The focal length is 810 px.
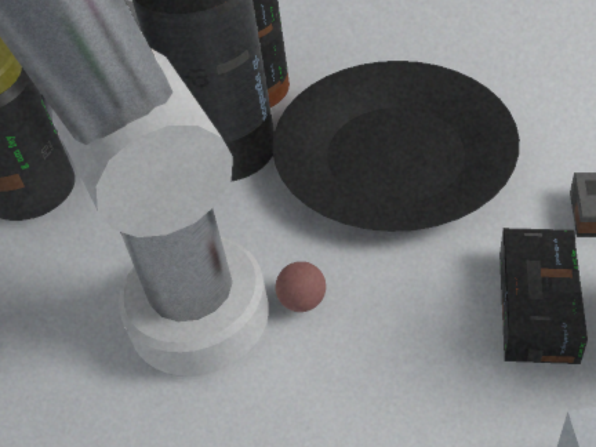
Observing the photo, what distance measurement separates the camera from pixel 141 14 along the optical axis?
525 millimetres

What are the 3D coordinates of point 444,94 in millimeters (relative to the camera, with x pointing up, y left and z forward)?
(104, -118, 644)

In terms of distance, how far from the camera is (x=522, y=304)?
1.595ft

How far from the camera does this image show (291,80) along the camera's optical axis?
27.25 inches

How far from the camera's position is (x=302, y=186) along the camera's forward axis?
0.586 meters

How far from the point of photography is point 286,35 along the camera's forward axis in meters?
0.735

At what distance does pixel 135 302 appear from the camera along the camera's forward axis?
51.1cm

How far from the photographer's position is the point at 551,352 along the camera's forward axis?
48.0 centimetres

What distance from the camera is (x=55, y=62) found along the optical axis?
1.131 ft

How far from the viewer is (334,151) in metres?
0.625

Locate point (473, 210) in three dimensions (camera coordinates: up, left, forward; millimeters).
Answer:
(9, -121, 551)

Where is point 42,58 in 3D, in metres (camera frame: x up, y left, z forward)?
(0.067, 0.104, 0.344)
